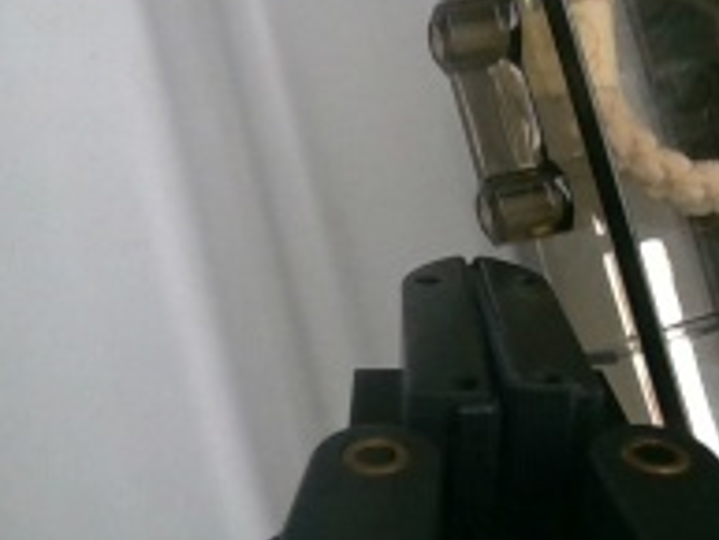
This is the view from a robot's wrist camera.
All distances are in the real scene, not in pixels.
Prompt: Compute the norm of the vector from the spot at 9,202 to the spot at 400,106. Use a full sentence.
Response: The segment joining the spot at 9,202 and the spot at 400,106 has a length of 3.5 inches.

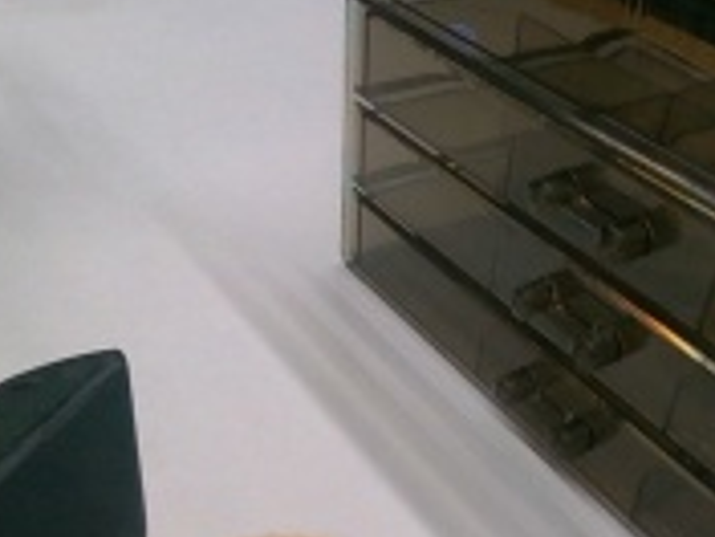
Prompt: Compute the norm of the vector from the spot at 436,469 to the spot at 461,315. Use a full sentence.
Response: The segment joining the spot at 436,469 and the spot at 461,315 has a length of 2.1 inches.

